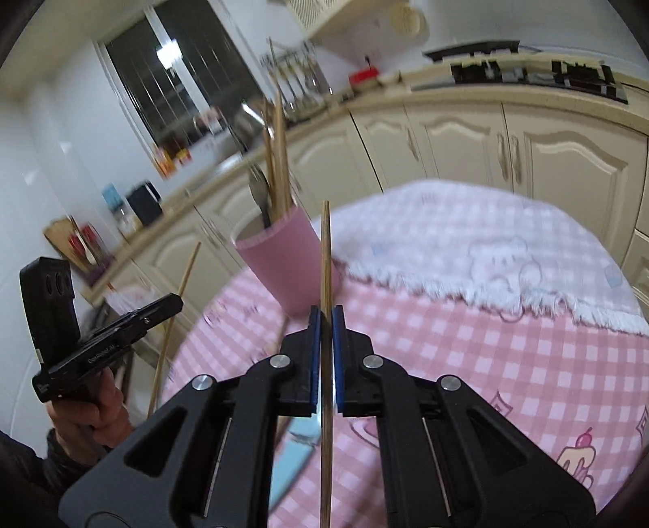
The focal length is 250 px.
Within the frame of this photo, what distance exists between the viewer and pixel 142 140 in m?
1.18

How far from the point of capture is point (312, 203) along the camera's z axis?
3.981ft

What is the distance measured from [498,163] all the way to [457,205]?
1.497ft

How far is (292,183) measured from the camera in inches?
44.64

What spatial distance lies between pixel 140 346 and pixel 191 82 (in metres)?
1.60

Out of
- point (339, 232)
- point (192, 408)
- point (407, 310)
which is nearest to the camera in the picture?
point (192, 408)

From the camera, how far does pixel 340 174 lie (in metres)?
1.21

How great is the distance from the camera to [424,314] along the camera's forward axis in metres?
0.21

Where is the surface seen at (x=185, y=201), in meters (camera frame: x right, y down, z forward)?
(-0.639, -0.223, 0.992)

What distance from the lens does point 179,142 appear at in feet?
4.46

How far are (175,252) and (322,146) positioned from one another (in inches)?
33.67

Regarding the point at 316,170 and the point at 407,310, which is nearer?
the point at 407,310

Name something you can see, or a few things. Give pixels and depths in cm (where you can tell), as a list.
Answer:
- pink-checked table (466, 349): 16.4 cm
- gas hob (535, 75)

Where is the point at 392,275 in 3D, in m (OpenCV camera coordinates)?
(0.068, 0.026, 0.255)

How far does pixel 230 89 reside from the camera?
1.35 meters

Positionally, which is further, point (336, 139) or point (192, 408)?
point (336, 139)

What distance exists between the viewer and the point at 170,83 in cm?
114.9

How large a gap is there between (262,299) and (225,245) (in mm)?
881
